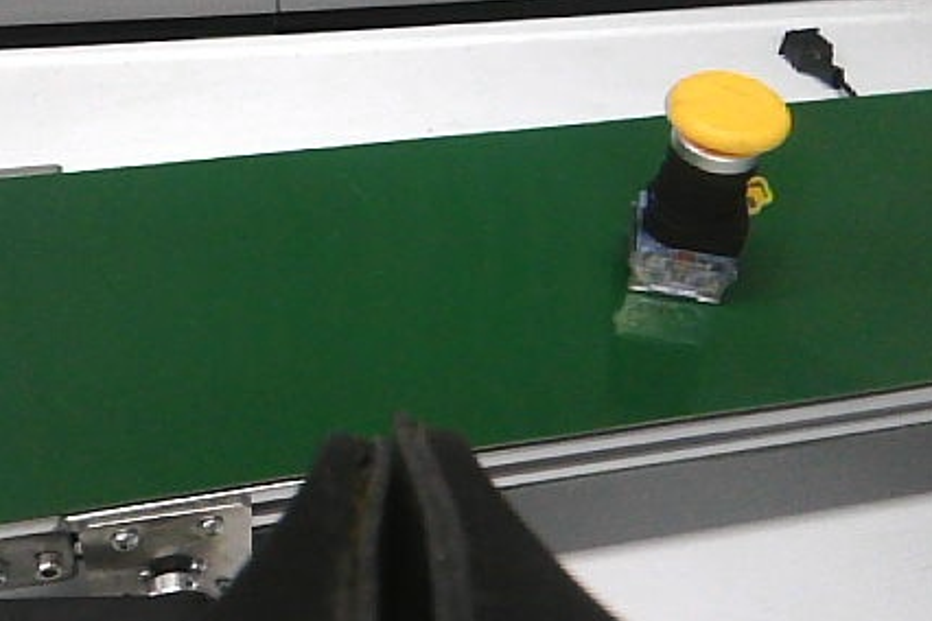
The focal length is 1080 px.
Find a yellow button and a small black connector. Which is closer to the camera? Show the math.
Yellow button: pixel (729, 114), depth ~ 34.4 cm
Small black connector: pixel (804, 49), depth ~ 61.1 cm
Depths: 34.4 < 61.1
Closer: yellow button
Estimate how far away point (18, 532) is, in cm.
30.4
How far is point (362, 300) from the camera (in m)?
0.376
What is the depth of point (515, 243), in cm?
40.0
